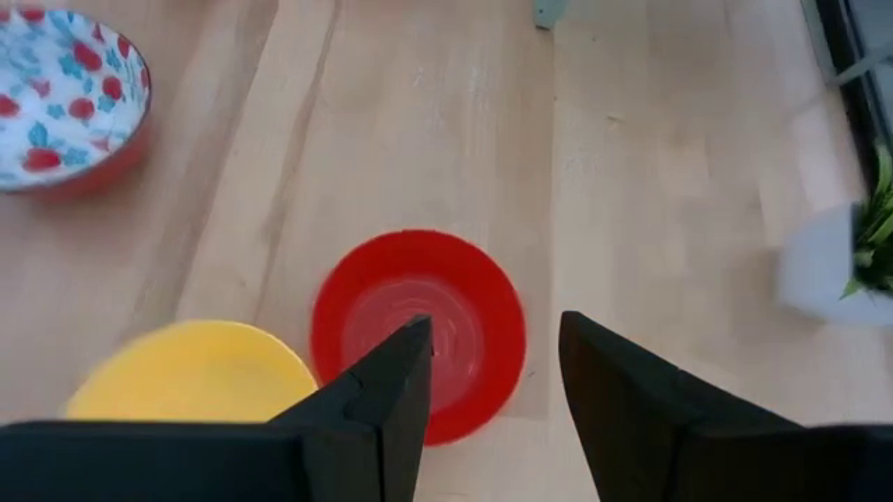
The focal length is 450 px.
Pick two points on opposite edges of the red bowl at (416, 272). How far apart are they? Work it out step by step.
Physical span ~ 11.8 cm
Edge pixels: (331, 273), (515, 384)
Apparent span = sqrt((515 - 331)**2 + (384 - 273)**2) = 215 px
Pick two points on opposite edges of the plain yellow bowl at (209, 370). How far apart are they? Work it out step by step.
Physical span ~ 9.7 cm
Edge pixels: (96, 369), (311, 372)
Apparent span = sqrt((311 - 96)**2 + (372 - 369)**2) = 215 px
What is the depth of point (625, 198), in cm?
35.4
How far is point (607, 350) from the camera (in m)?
0.082
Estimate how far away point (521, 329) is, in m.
0.256
